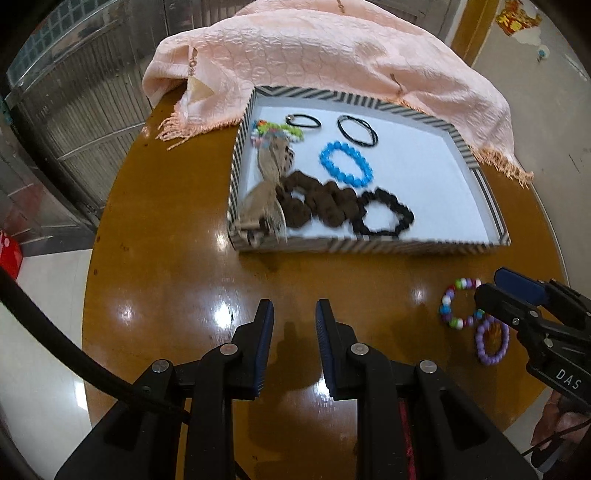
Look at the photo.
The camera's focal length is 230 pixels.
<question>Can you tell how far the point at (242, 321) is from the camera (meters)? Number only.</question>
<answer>0.176</answer>
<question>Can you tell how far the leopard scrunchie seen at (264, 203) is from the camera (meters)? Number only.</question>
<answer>0.153</answer>
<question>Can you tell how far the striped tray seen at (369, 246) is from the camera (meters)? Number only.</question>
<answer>0.186</answer>
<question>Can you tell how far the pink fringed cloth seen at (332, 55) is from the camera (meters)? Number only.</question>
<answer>0.251</answer>
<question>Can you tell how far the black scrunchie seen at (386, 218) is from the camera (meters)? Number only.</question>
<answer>0.224</answer>
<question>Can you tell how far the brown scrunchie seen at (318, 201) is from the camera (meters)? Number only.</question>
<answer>0.197</answer>
